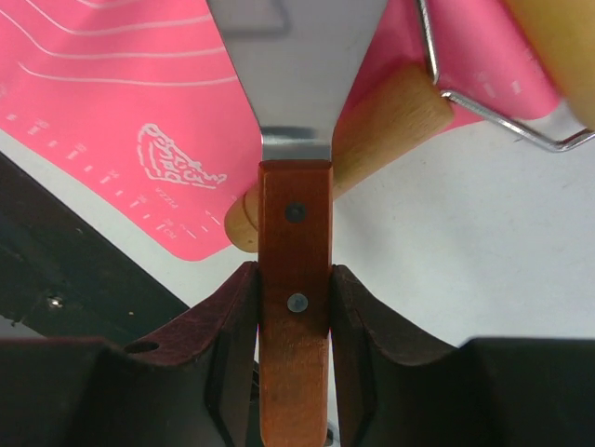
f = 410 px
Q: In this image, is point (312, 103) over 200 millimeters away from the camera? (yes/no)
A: No
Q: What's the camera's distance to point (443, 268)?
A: The depth is 238 millimeters.
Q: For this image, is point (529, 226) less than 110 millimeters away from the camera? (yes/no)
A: No
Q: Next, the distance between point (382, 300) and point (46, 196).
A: 208 millimeters or so.
